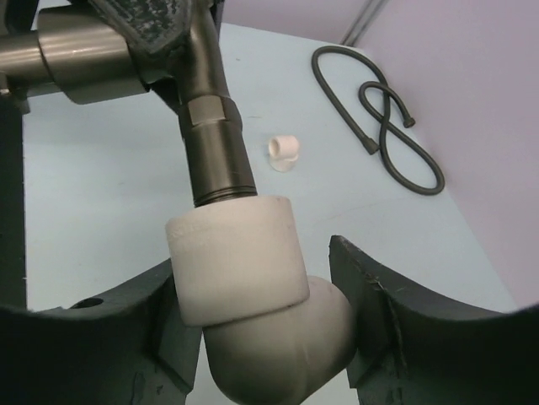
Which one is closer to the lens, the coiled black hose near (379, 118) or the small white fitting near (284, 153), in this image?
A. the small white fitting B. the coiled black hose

A

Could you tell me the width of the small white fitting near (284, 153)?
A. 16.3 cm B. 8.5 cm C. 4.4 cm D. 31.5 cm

C

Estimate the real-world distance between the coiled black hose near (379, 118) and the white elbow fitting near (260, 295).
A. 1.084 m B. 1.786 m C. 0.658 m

C

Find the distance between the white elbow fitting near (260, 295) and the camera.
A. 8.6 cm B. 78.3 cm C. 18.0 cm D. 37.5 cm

A

